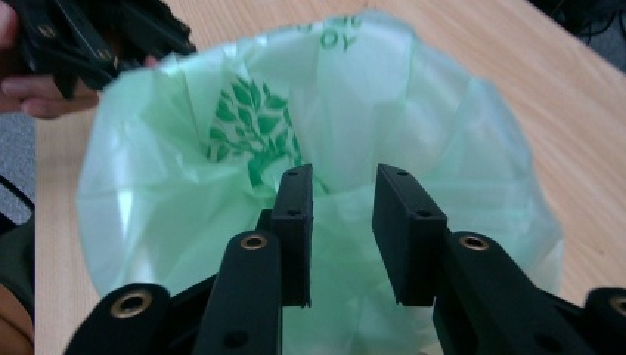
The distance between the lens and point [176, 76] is 5 in.
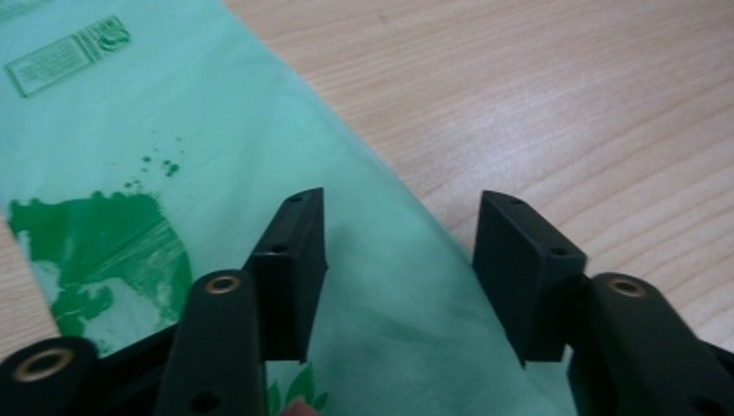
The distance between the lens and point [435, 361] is 4 in.
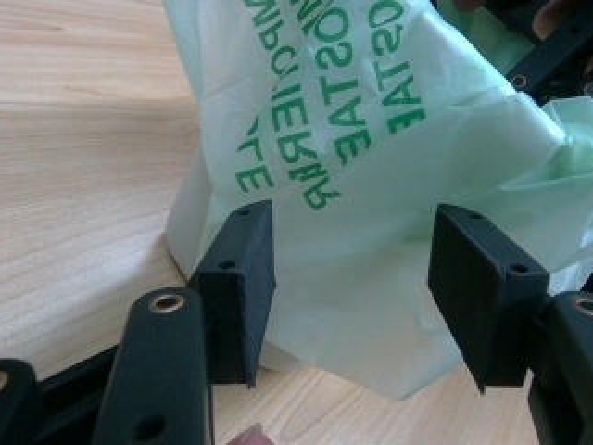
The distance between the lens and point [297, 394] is 8 in.
